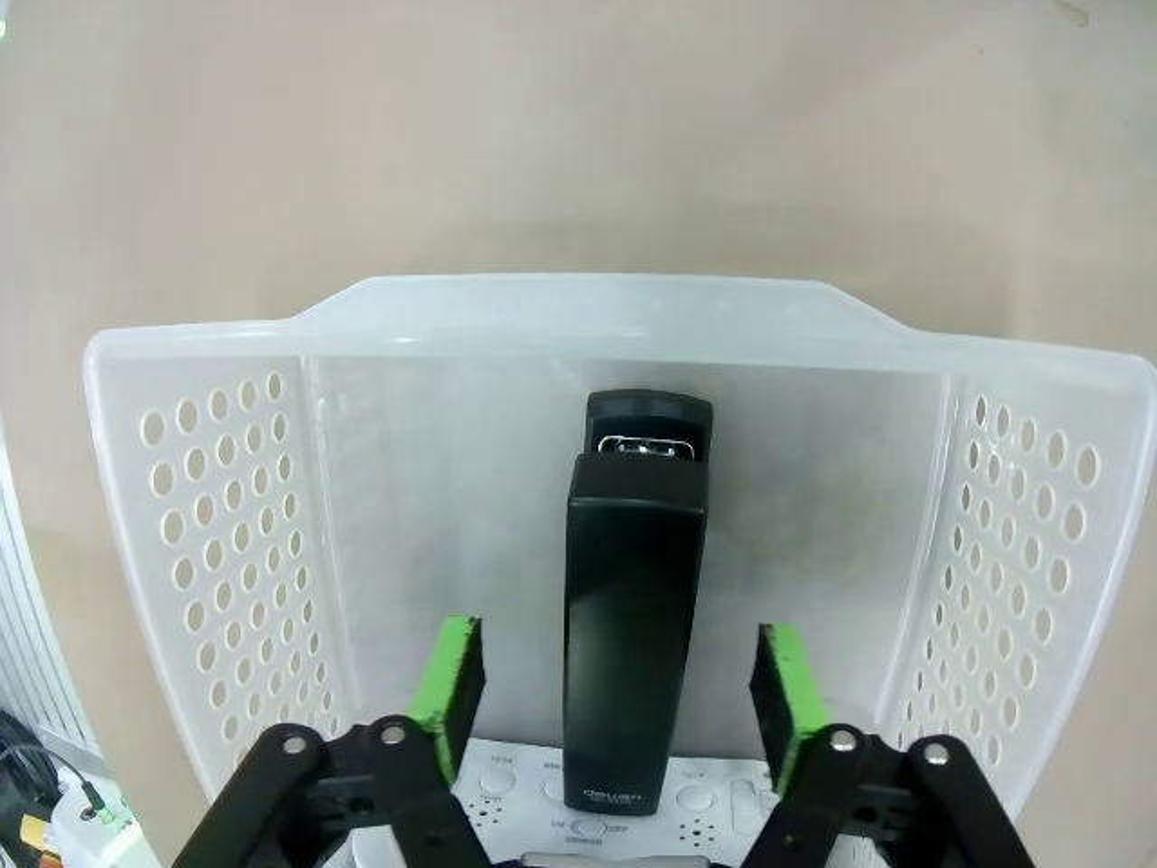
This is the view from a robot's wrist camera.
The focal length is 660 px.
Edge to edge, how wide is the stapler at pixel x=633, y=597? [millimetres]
approximately 30 mm
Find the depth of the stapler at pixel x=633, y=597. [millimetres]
approximately 145 mm
